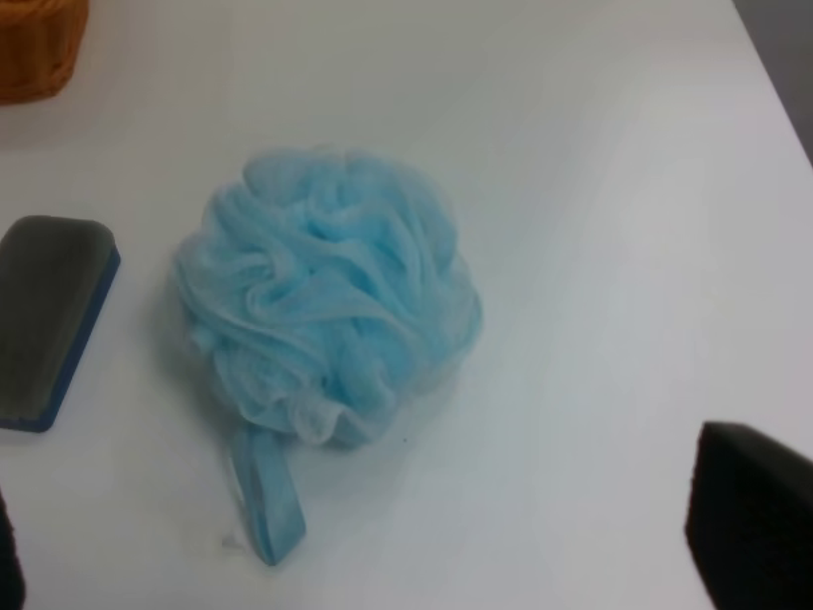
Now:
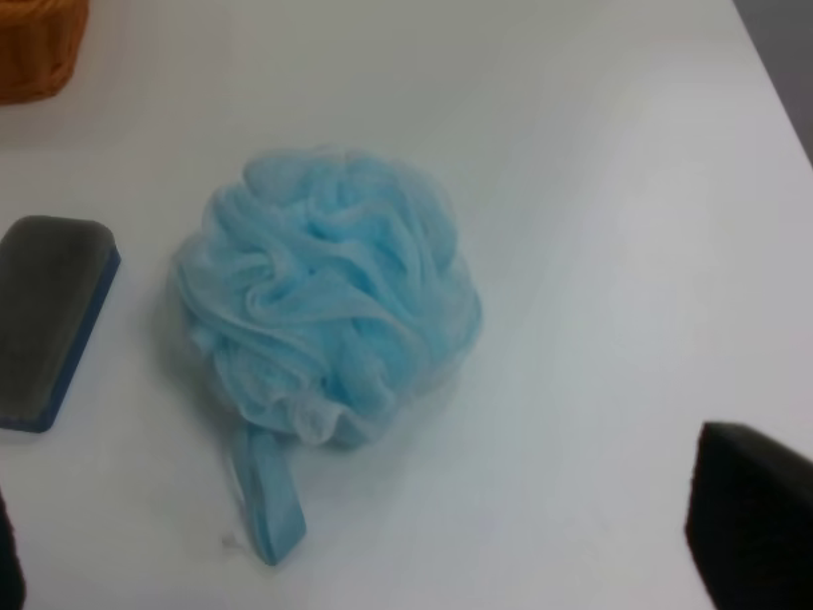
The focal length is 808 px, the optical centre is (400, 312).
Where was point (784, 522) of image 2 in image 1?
on the gripper
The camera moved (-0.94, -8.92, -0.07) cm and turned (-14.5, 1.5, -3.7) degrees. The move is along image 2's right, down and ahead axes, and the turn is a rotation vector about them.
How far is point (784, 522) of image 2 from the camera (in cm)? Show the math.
Match in image 1: it moves with the camera, so can't triangulate
Estimated depth ≈ 9.1 cm
